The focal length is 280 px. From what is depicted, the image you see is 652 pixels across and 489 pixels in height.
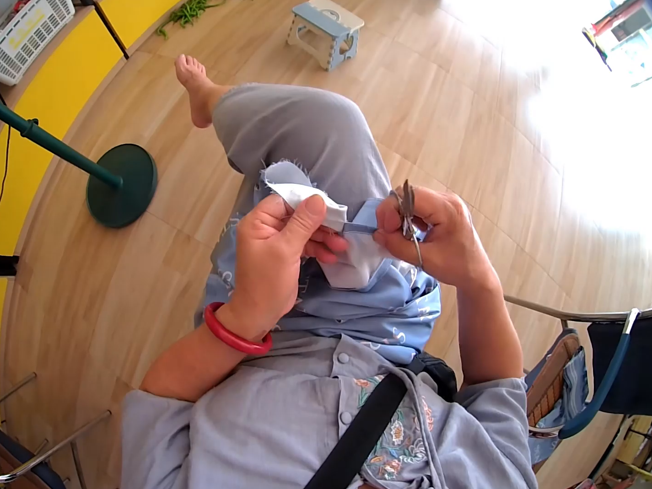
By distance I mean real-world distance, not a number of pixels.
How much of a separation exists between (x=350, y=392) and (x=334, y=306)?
0.330ft

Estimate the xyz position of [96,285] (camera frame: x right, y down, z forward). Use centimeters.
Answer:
(-80.1, 13.8, 72.9)

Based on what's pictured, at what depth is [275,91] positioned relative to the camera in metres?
0.31

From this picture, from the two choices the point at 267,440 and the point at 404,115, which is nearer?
the point at 267,440

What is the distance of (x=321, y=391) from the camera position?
23.1 centimetres

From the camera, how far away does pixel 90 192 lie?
727 millimetres

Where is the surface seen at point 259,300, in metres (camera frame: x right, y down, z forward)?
(-0.052, 0.044, 0.211)

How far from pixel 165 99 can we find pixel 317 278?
3.227ft

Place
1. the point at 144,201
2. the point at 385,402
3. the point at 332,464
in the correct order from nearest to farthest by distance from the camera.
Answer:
the point at 332,464 < the point at 385,402 < the point at 144,201

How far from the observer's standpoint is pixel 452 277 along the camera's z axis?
22.2 cm

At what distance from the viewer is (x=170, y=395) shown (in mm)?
236

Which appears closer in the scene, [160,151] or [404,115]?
[160,151]

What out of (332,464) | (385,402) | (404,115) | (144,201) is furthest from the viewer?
(404,115)

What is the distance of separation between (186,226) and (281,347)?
0.67 metres

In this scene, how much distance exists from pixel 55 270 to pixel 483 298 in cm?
126.0

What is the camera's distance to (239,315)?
0.22 m

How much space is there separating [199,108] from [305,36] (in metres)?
0.75

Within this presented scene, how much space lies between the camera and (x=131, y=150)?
2.540 feet

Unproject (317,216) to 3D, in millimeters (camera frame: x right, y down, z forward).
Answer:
(-6, -22, 221)

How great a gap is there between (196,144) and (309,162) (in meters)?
0.72

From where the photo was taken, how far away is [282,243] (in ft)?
0.68

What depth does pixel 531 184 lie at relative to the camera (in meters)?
1.09
